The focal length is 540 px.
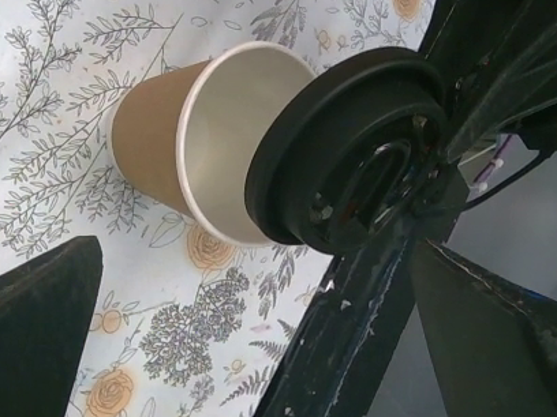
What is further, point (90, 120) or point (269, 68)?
point (90, 120)

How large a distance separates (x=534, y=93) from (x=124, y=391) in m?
0.26

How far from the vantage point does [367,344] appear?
0.46 m

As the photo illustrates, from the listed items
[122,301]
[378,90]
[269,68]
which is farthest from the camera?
[122,301]

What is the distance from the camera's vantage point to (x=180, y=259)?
318 mm

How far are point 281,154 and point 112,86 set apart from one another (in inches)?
5.51

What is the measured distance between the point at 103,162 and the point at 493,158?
1.425 feet

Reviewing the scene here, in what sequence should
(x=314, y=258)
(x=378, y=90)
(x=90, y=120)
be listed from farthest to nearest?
1. (x=314, y=258)
2. (x=90, y=120)
3. (x=378, y=90)

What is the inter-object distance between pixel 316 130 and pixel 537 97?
0.10 m

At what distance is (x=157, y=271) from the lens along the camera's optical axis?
30.9 centimetres

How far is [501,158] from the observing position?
58.5 cm

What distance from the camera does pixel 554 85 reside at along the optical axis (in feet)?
0.68

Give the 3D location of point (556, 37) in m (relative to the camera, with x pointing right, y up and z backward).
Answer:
(0.096, 0.059, -0.185)

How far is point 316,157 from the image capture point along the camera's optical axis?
173mm

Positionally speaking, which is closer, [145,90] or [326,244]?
[326,244]

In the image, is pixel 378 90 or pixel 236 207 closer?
pixel 378 90

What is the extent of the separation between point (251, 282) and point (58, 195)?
0.14 meters

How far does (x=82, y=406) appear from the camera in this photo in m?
0.29

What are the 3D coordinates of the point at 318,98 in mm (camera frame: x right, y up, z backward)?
(13, 35, -168)

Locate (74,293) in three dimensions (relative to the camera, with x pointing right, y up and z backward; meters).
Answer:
(-0.050, -0.021, -0.130)

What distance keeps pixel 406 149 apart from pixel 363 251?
0.26 meters

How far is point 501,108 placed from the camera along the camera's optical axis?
0.20 metres

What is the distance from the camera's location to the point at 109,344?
0.965ft
